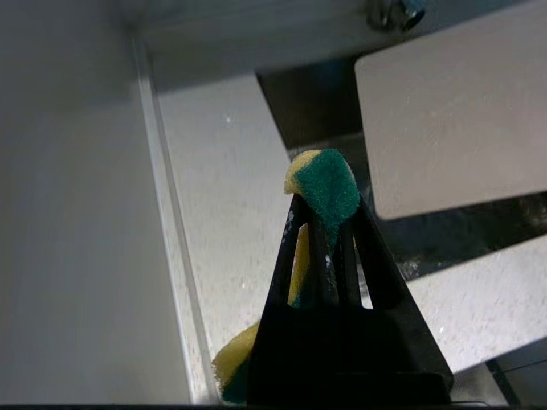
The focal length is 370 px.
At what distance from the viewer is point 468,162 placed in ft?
1.254

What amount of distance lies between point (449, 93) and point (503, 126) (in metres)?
0.071

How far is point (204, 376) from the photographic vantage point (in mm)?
367

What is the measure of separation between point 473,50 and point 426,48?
0.053 m

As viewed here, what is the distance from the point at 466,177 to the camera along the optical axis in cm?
38.0

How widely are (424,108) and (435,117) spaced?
0.018 metres

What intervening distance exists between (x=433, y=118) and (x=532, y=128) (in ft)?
0.323

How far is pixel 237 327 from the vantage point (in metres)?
0.399

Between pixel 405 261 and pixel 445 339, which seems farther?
pixel 405 261

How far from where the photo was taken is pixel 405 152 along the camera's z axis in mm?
416

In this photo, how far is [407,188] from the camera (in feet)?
1.331

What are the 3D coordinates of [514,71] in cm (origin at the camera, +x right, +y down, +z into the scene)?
(26.0, -14.4, 38.4)

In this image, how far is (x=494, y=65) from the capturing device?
39.6 cm

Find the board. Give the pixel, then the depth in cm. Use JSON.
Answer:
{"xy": [498, 102], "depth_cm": 38.3}

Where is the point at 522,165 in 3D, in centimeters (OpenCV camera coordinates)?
(25.1, -4.0, 35.8)

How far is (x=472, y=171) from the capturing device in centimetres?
37.9
